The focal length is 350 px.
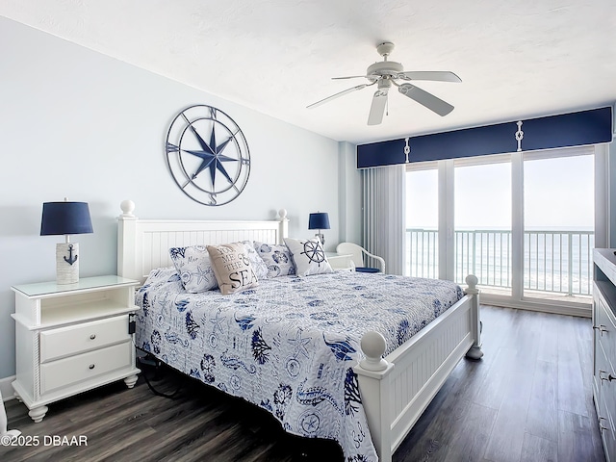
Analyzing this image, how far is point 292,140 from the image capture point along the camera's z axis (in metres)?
4.54

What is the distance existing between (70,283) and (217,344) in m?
1.15

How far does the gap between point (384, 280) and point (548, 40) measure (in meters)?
2.15

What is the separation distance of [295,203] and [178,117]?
1.86 metres

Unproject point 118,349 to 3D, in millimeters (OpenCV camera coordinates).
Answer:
(-1293, 813, 2363)

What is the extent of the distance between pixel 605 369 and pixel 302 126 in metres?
3.94

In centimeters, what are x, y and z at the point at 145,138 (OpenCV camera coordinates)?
(-139, -80, 296)

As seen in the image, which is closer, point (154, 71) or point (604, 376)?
point (604, 376)

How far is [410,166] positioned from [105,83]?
4.19 metres

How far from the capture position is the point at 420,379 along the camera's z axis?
6.29ft

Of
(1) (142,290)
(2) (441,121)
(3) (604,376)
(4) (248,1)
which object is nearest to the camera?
(3) (604,376)

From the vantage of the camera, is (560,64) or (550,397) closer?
(550,397)

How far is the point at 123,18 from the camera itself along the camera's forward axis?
2.21 metres

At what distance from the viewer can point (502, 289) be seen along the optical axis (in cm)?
518

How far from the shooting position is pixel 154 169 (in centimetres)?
304

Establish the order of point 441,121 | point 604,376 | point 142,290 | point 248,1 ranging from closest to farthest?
point 604,376 < point 248,1 < point 142,290 < point 441,121

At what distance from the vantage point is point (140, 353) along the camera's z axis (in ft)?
9.42

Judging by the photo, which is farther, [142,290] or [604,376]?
[142,290]

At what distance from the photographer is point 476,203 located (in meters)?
4.97

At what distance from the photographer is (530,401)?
2209mm

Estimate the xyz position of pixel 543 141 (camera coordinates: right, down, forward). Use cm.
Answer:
(289, -110, 424)

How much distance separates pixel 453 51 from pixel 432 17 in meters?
0.54

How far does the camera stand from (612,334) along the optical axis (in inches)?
59.6
